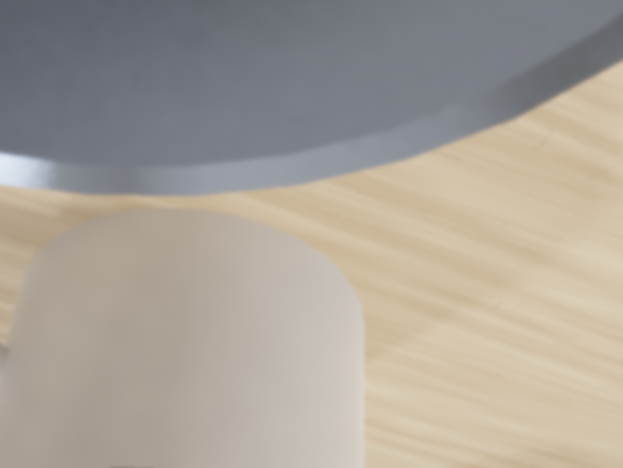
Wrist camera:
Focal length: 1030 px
Prompt: Determine whether the spot at pixel x=227, y=204 is located at a distance greater than 40 cm from the camera.
A) Yes B) No
Response: B

Prompt: Find the depth of the mug at x=77, y=395.
A) 73.5 cm B) 36.1 cm C) 17.7 cm D) 149.7 cm
Response: C

Prompt: Tell me the distance between the camera and the spot at pixel x=290, y=218.
A) 20.4 cm B) 10.5 cm
Response: A

Prompt: Quick one: depth of the spot at pixel x=421, y=416?
A) 18.2 cm B) 26.0 cm
Response: B

Prompt: So how far away from us is the spot at pixel x=139, y=416 in this picture?
A) 17.2 cm B) 11.6 cm
Response: A

Prompt: how far away is the spot at pixel x=163, y=210 from the camera in this shot
A) 20.2 cm B) 33.5 cm C) 12.2 cm
Response: A

Prompt: I'd like the distance from the camera to the spot at pixel x=362, y=319.
A) 22.6 cm B) 3.4 cm C) 6.4 cm D) 12.0 cm
Response: A

